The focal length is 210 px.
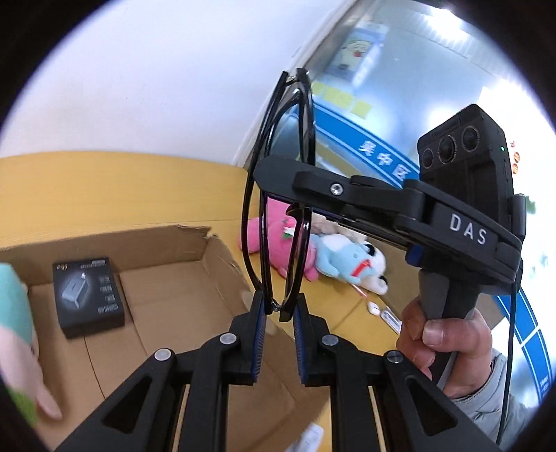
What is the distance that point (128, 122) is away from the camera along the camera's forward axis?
48.4 centimetres

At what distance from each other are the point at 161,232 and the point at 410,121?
0.824 m

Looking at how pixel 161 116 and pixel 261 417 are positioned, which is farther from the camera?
pixel 161 116

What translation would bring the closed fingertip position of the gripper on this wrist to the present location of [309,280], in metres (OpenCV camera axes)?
(0.081, 0.072, 0.435)

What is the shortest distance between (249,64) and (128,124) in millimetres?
486

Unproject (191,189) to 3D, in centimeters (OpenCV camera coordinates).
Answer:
(-26.8, -15.8, 60.3)

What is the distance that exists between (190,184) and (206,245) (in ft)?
1.070

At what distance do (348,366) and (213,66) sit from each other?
2.718ft

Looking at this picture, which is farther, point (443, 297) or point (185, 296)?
point (185, 296)

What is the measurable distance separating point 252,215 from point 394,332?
603mm

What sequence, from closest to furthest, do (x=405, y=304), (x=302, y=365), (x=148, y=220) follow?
(x=302, y=365), (x=148, y=220), (x=405, y=304)

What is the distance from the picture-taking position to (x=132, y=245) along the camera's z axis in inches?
10.91

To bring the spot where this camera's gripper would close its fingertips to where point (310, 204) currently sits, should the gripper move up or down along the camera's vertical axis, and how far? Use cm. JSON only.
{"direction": "up", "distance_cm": 5.1}

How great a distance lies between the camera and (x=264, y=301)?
115 mm

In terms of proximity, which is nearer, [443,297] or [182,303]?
[443,297]

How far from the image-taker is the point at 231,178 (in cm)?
82.2

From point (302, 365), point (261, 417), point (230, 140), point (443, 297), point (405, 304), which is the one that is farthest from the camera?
point (230, 140)

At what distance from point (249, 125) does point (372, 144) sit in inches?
20.54

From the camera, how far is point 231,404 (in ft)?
0.740

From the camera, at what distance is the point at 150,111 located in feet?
1.686

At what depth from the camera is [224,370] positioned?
65 millimetres

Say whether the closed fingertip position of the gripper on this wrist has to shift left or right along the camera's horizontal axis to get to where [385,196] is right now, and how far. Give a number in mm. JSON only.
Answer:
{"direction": "right", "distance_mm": 40}

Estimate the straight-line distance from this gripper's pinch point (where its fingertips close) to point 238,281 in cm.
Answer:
22.2

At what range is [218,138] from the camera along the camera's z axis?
31.11 inches

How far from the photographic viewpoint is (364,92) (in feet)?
2.133

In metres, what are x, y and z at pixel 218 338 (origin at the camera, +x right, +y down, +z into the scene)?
(-0.025, 0.040, 0.078)

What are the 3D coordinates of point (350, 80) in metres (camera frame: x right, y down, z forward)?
(0.297, -0.670, 0.671)
